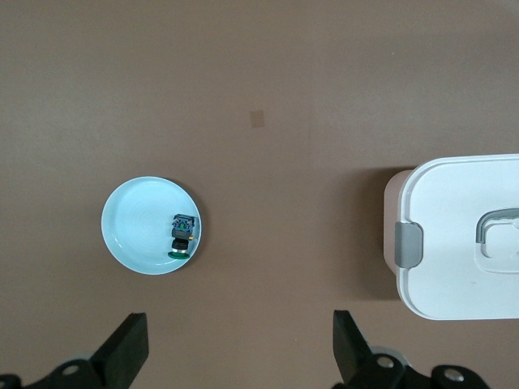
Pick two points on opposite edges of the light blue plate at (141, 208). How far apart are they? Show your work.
Real size: about 18.3 cm
Opposite edges: (151, 177), (151, 274)
Size in the image = 274 - 177 = 97 px
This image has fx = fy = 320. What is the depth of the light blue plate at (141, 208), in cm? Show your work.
Depth = focal length * real size / size in the image = 320 * 18.3 / 97 = 60.4 cm
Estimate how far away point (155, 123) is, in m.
0.568
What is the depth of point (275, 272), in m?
0.602
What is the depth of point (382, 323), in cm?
61.2
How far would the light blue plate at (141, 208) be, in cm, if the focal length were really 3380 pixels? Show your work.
Depth = focal length * real size / size in the image = 3380 * 18.3 / 97 = 637.7 cm
